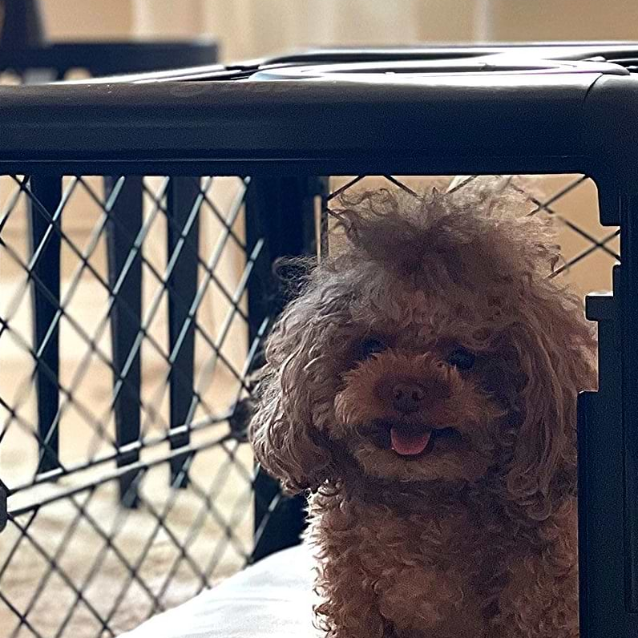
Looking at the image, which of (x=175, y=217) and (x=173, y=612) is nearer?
(x=173, y=612)

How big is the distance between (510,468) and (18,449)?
1.68m

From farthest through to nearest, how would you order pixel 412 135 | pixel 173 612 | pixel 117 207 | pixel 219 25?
pixel 219 25 → pixel 117 207 → pixel 173 612 → pixel 412 135

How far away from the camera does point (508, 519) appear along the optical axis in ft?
3.78

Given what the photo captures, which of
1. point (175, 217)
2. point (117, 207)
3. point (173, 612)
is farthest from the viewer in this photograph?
point (117, 207)

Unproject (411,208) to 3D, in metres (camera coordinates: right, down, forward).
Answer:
(0.05, -0.06, 1.15)

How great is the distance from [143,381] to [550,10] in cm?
91

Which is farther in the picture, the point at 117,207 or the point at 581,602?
the point at 117,207

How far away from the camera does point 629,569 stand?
1007mm

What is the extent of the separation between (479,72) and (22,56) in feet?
4.67

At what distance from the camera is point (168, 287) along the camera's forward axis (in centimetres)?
147

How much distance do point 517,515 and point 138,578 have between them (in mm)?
452

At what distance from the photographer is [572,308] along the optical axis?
1137 millimetres

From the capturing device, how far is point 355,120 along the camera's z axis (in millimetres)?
1016

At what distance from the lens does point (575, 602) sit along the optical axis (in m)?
1.15

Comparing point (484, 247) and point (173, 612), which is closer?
point (484, 247)

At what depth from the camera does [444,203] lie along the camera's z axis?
1.14 metres

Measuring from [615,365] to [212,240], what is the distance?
6.65 feet

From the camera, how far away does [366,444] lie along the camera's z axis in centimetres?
113

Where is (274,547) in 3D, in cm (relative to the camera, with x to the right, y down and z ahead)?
(-3, 17, 160)

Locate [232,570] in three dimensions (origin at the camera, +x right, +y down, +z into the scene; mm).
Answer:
(-85, 246, 2103)

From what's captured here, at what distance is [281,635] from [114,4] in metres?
2.42

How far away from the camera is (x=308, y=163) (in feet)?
3.46
